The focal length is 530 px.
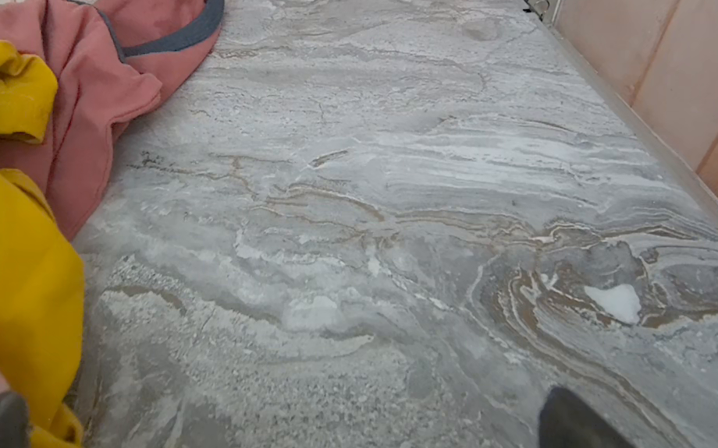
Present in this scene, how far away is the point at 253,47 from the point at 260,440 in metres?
0.254

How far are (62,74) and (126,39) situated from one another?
0.257 ft

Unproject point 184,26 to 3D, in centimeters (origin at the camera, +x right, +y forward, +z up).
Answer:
(-12.5, 34.4, 13.2)

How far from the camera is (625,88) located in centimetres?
42.9

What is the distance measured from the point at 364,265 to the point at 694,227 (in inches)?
6.31

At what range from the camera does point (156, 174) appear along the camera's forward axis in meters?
0.274

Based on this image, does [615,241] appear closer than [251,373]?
No

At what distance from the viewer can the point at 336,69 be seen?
0.349 m

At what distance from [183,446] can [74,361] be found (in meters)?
0.048

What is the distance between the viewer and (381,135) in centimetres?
30.9

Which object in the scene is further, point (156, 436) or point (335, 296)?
point (335, 296)

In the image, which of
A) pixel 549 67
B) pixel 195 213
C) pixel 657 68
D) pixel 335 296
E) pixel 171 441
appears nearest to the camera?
pixel 171 441

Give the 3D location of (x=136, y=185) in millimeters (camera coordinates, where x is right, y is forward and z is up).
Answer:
(-120, 267, 19)

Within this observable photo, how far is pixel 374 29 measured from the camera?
387mm

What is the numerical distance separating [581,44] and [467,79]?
0.581 feet

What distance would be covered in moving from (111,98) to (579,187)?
0.821 feet

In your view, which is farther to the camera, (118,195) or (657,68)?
(657,68)

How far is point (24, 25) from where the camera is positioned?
0.257m

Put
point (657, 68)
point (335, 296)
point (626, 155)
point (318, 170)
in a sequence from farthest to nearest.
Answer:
point (657, 68) → point (626, 155) → point (318, 170) → point (335, 296)

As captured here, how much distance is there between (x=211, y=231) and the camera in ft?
0.832

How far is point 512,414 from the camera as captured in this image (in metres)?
0.214

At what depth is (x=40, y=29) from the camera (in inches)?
10.87

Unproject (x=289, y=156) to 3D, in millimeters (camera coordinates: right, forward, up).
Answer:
(-41, 292, 36)
